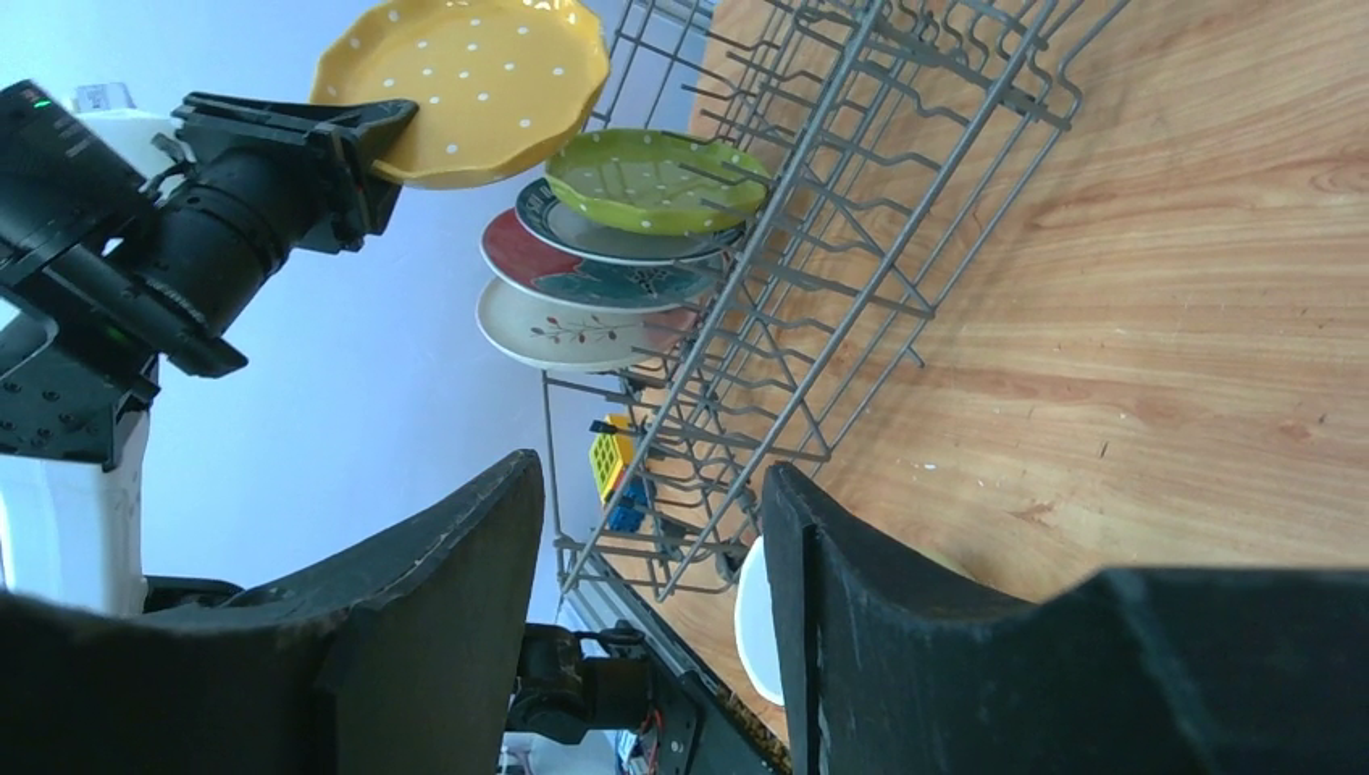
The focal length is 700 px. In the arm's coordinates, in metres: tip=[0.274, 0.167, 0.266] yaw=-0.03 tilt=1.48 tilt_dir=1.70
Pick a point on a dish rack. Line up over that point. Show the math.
Dish rack: pixel (838, 267)
Going straight down, the gripper lands at: (1262, 591)
Offset right in the picture ≈ -0.186 m
Offset up in the picture ≈ 0.281 m
Picture right, in the arm's axes = (cos(yaw), sin(yaw)) = (cos(-0.03), sin(-0.03)) = (1.000, -0.030)
Picture up, in the arm's axes = (-sin(yaw), cos(yaw)) = (0.030, 1.000)
Move = offset right × picture right + offset up × picture up = -0.186 × (1.000, -0.030) + 0.281 × (0.030, 1.000) = (-0.178, 0.287) m
Target = tip + move = (0.274, 0.167) + (-0.178, 0.287) = (0.096, 0.454) m
Length of the move = √((-0.178)² + 0.287²) = 0.338 m
Lined up already (within 0.02 m)? 0.338 ≥ 0.02, so no
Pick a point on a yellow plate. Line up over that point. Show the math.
Yellow plate: pixel (496, 63)
Going straight down, the gripper lands at: (1262, 591)
Offset right in the picture ≈ -0.192 m
Offset up in the picture ≈ 0.349 m
Picture right, in the arm's axes = (cos(yaw), sin(yaw)) = (cos(-0.03), sin(-0.03)) = (1.000, -0.030)
Picture up, in the arm's axes = (-sin(yaw), cos(yaw)) = (0.030, 1.000)
Move = offset right × picture right + offset up × picture up = -0.192 × (1.000, -0.030) + 0.349 × (0.030, 1.000) = (-0.182, 0.355) m
Target = tip + move = (0.274, 0.167) + (-0.182, 0.355) = (0.092, 0.522) m
Length of the move = √((-0.182)² + 0.355²) = 0.399 m
Lined up already (within 0.02 m)? 0.399 ≥ 0.02, so no
